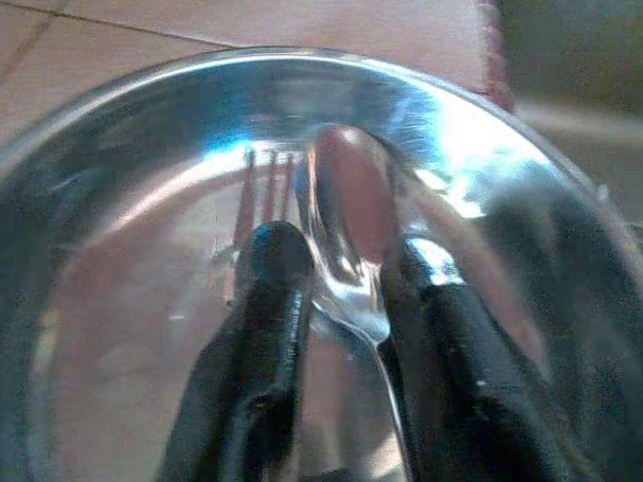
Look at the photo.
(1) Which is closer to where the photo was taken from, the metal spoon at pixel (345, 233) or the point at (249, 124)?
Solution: The metal spoon at pixel (345, 233).
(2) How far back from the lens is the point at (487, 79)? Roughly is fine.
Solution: About 19 cm.
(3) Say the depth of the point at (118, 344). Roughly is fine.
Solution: About 12 cm.
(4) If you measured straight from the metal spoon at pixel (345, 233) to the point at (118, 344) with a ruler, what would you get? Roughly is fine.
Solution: About 7 cm.
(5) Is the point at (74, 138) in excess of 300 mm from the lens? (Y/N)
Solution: N.
